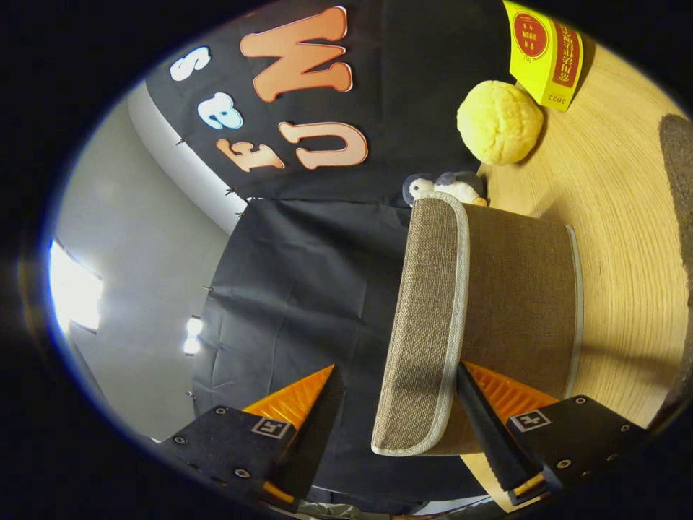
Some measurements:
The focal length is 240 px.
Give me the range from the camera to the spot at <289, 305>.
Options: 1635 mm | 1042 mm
1042 mm
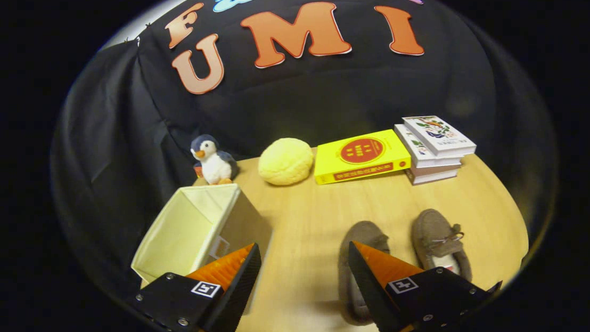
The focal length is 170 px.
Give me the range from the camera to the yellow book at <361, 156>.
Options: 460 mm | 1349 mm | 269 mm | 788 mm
460 mm
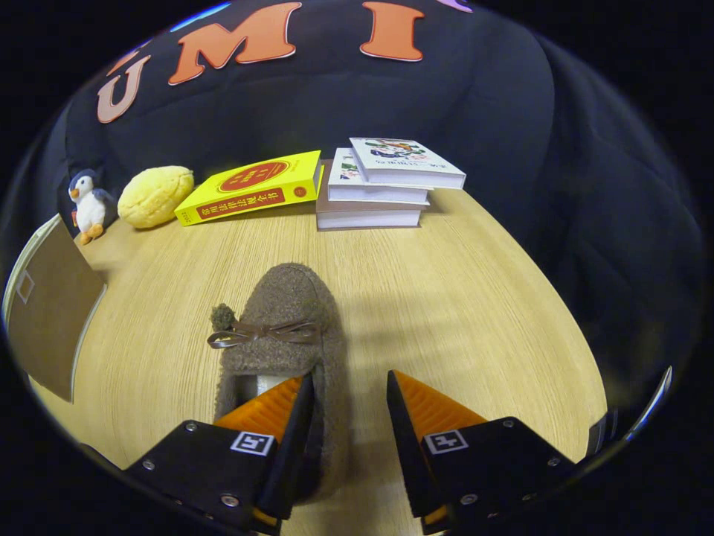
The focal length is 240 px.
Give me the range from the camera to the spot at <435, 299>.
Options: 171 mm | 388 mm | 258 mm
258 mm
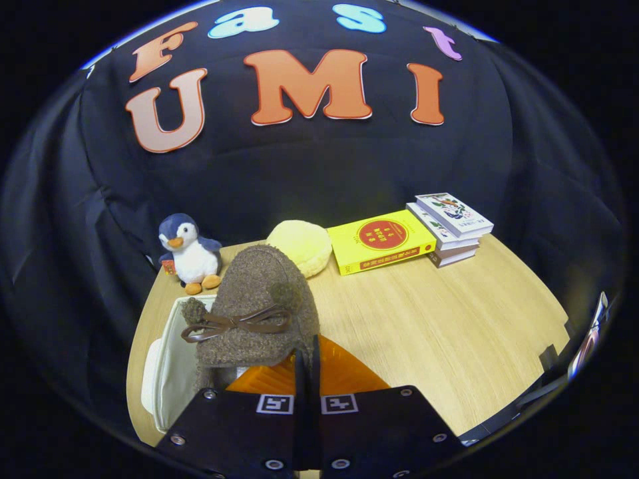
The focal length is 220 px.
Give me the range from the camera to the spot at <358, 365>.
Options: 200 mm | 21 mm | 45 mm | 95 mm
95 mm
